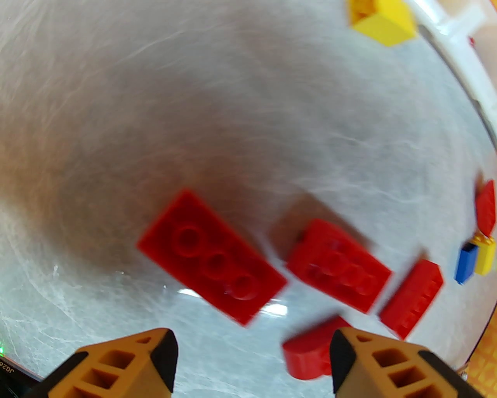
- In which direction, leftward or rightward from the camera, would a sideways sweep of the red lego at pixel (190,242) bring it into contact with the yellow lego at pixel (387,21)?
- rightward
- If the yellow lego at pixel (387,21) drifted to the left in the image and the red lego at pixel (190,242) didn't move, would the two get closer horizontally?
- yes
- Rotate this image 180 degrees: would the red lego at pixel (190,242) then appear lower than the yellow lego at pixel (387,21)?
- no
